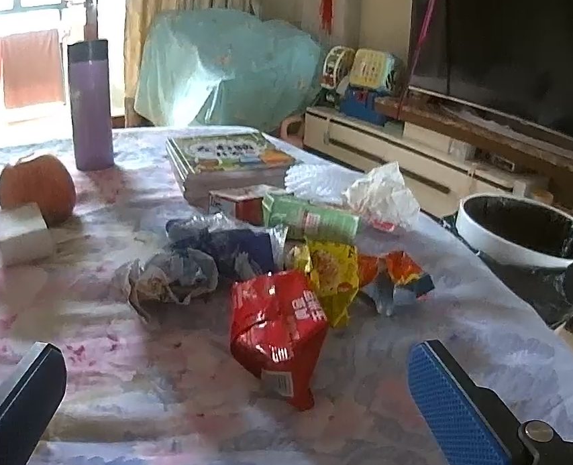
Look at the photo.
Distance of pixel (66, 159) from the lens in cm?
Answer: 66.7 cm
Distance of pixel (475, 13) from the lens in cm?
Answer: 150.8 cm
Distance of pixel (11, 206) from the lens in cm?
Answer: 44.8 cm
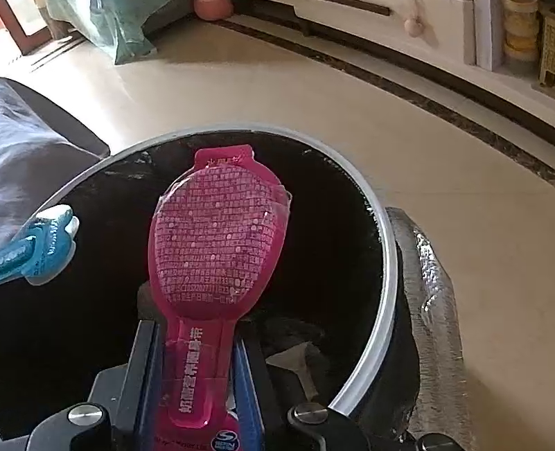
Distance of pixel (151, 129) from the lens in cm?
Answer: 123.3 cm
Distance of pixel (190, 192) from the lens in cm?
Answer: 10.2 cm
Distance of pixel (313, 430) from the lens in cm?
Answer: 7.3 cm
